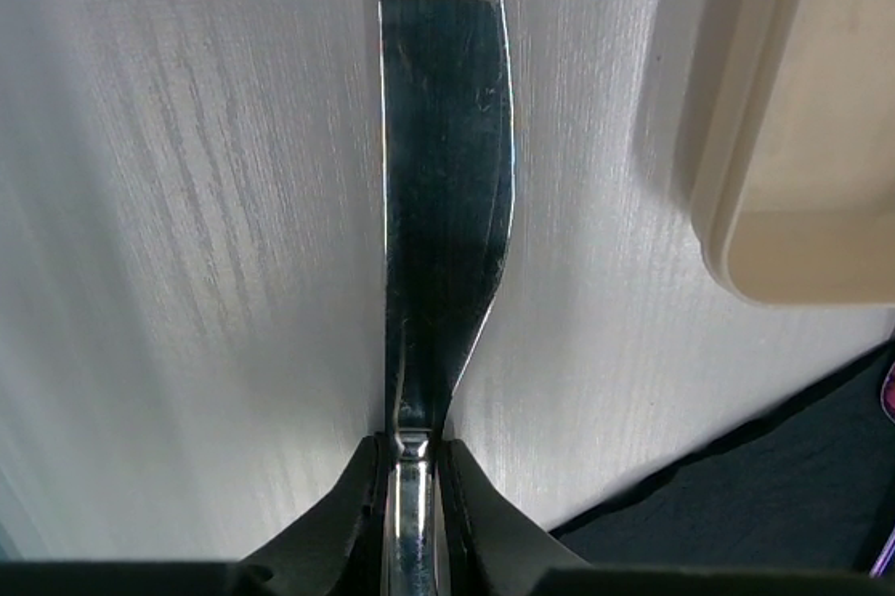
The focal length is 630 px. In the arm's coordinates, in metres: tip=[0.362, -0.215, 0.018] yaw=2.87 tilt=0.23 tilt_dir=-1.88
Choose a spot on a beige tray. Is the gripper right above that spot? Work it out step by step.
Beige tray: pixel (815, 193)
Going straight down, the gripper lands at: (412, 453)
Offset right in the image ≈ 0.071 m
Offset up in the image ≈ 0.065 m
Image right, in the arm's axes = (cos(yaw), sin(yaw)) = (cos(2.87), sin(2.87)) = (-0.963, 0.268)
Image up, in the arm's axes = (-sin(yaw), cos(yaw)) = (-0.268, -0.963)
Move = offset right * image right + offset up * image up = 0.071 * (-0.963, 0.268) + 0.065 * (-0.268, -0.963) = (-0.086, -0.044) m
Target = tip + move = (0.362, -0.215) + (-0.086, -0.044) = (0.276, -0.259) m
Distance to move = sqrt((-0.086)^2 + (-0.044)^2) = 0.097 m
Lined up (within 0.02 m)? 0.097 >= 0.02, so no
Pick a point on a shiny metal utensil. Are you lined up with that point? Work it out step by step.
Shiny metal utensil: pixel (448, 153)
Going straight down, the gripper lands at: (412, 453)
Offset right in the image ≈ 0.006 m
Offset up in the image ≈ 0.071 m
Image right, in the arm's axes = (cos(yaw), sin(yaw)) = (cos(2.87), sin(2.87)) = (-0.963, 0.268)
Image up, in the arm's axes = (-sin(yaw), cos(yaw)) = (-0.268, -0.963)
Move = offset right * image right + offset up * image up = 0.006 * (-0.963, 0.268) + 0.071 * (-0.268, -0.963) = (-0.025, -0.067) m
Target = tip + move = (0.362, -0.215) + (-0.025, -0.067) = (0.337, -0.282) m
Distance to move = sqrt((-0.025)^2 + (-0.067)^2) = 0.072 m
Lined up (within 0.02 m)? 0.072 >= 0.02, so no
